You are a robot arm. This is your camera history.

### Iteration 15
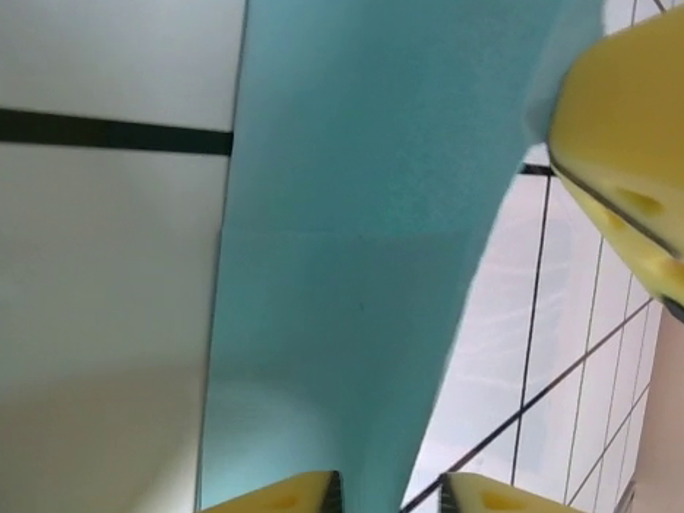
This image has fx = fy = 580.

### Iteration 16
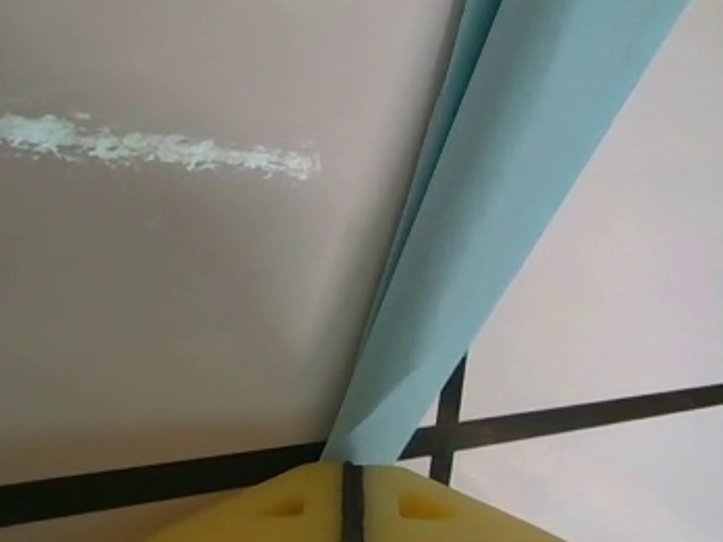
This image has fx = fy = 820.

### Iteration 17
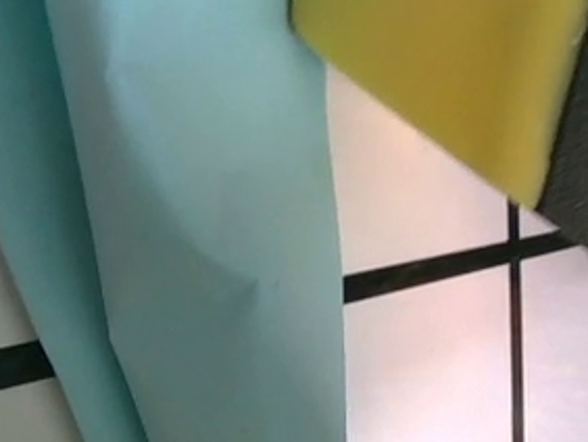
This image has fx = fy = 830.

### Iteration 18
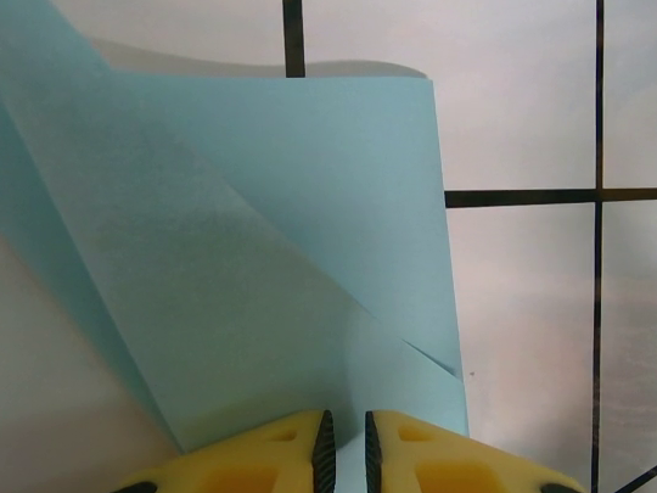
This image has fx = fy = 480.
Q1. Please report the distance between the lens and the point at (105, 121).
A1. around 7.2cm

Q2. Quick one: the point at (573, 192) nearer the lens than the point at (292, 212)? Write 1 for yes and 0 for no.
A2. 0

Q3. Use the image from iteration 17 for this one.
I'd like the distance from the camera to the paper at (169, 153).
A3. around 8.7cm

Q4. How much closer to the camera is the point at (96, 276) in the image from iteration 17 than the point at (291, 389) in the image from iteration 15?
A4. 2.7cm

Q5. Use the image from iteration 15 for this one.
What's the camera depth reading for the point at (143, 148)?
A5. around 8.4cm

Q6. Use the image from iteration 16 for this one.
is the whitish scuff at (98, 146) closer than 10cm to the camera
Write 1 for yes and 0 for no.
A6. 1

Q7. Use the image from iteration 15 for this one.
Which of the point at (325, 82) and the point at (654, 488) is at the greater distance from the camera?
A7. the point at (654, 488)

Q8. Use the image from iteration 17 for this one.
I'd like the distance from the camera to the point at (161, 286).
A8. around 8.9cm

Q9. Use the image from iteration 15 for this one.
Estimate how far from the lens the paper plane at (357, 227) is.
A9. around 12.3cm

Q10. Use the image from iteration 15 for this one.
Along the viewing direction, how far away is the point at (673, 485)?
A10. around 57.6cm

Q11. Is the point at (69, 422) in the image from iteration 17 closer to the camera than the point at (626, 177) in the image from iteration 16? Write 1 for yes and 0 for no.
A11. 1

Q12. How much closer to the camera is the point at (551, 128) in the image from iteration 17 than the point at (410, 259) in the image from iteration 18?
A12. 2.9cm

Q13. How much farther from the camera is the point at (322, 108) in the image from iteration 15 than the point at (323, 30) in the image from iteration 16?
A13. 2.3cm

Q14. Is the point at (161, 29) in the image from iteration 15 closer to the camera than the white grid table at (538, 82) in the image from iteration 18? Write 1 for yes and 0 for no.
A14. 1

